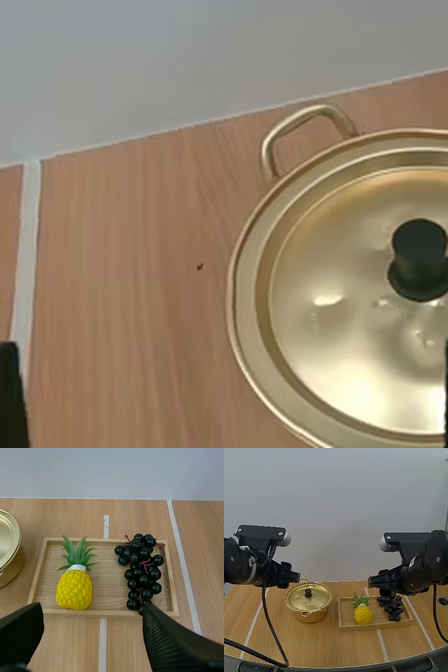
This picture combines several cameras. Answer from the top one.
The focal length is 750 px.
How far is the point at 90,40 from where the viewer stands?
17.58 inches

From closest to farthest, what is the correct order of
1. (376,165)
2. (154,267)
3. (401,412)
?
(401,412), (376,165), (154,267)

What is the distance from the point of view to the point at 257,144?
485mm

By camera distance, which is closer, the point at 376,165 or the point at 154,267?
the point at 376,165

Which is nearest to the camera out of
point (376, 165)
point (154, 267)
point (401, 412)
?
point (401, 412)

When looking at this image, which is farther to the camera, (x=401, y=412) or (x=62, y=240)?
(x=62, y=240)

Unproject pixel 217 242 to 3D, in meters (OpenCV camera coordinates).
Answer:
(-0.003, 0.010, 0.446)

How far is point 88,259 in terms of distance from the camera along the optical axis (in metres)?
0.460

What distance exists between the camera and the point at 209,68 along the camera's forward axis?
1.543 feet

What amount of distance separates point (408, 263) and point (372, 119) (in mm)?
204

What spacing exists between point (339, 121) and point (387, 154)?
0.105 ft

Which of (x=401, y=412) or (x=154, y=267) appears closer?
(x=401, y=412)

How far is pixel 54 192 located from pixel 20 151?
0.039 meters

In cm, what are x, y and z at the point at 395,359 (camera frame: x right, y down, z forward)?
(6.9, 5.4, 29.5)

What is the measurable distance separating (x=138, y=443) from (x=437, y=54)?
0.302 m

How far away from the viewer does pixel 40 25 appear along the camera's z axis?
435mm

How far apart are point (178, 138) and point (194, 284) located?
0.118 metres

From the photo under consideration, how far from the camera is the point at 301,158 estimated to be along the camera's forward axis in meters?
0.470

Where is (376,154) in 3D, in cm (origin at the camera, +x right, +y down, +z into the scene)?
(7.5, -3.4, 35.8)

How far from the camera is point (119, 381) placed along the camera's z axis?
406 millimetres

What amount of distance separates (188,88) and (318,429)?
0.263m

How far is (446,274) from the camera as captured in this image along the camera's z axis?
30.5 cm

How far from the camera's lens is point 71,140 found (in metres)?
0.509
